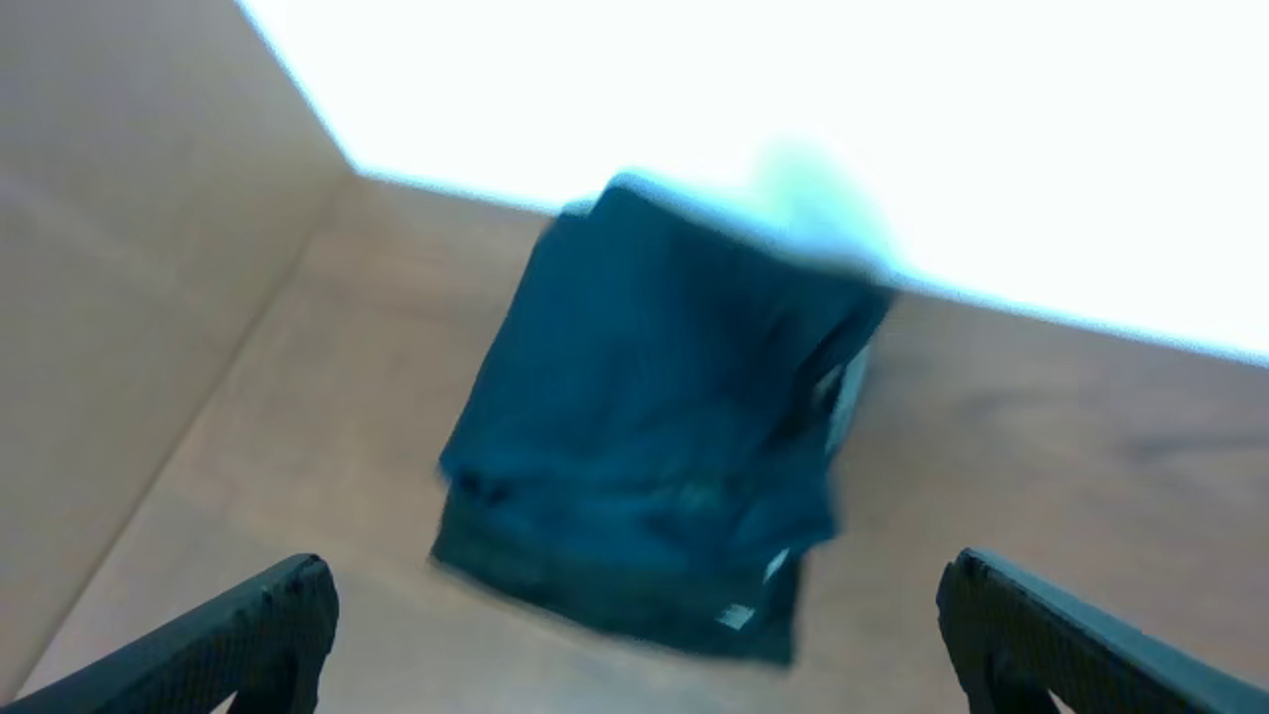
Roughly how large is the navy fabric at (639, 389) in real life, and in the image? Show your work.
Actual size ≈ 24.6 cm
Endpoints: (498, 335), (827, 462)
Size in pixels = √((827 − 498)² + (462 − 335)²) = 353 px
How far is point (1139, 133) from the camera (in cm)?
34.8
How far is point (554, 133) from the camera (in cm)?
51.7
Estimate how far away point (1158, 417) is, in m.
0.466
